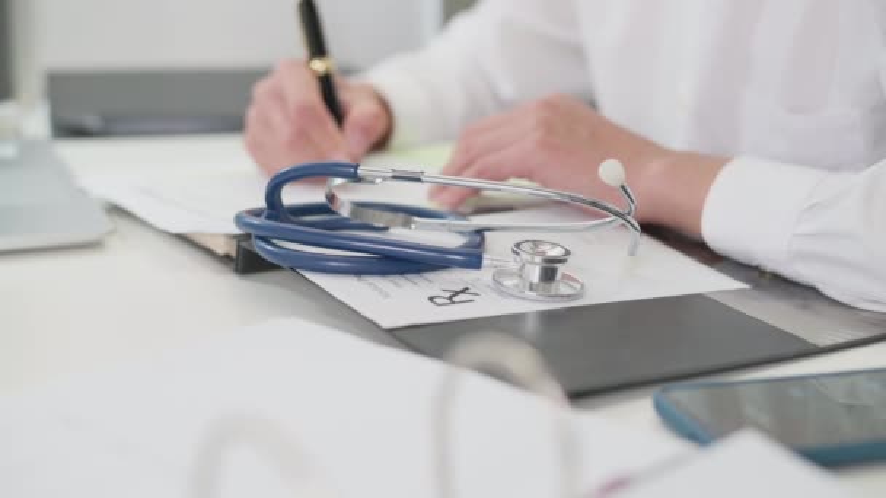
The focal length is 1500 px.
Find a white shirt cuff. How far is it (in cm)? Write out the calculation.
Location: (758, 211)
Opposite edges: (732, 258), (784, 163)
Span in the image = √((784 - 732)² + (258 - 163)²) = 108 px
Real span ≈ 6.0 cm
Distance from the camera = focal length × real span / span in the image = 1500 × 6.0 / 108 = 83.3 cm
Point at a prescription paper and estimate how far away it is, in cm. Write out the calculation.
Location: (490, 302)
Opposite edges: (311, 280), (743, 284)
Span in the image = √((743 - 311)² + (284 - 280)²) = 432 px
Real span ≈ 22.2 cm
Distance from the camera = focal length × real span / span in the image = 1500 × 22.2 / 432 = 77.1 cm
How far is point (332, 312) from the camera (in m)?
0.762
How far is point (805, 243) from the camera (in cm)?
80.4
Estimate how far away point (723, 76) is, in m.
1.068
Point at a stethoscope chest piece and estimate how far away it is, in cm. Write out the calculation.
Location: (539, 273)
Opposite edges: (496, 270), (583, 283)
Span in the image = √((583 - 496)² + (283 - 270)²) = 88 px
Real span ≈ 4.4 cm
Distance from the camera = focal length × real span / span in the image = 1500 × 4.4 / 88 = 75.0 cm
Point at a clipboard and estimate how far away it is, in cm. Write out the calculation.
Location: (666, 328)
Opposite edges: (299, 275), (885, 319)
Span in the image = √((885 - 299)² + (319 - 275)²) = 588 px
Real span ≈ 27.9 cm
Distance from the camera = focal length × real span / span in the image = 1500 × 27.9 / 588 = 71.2 cm
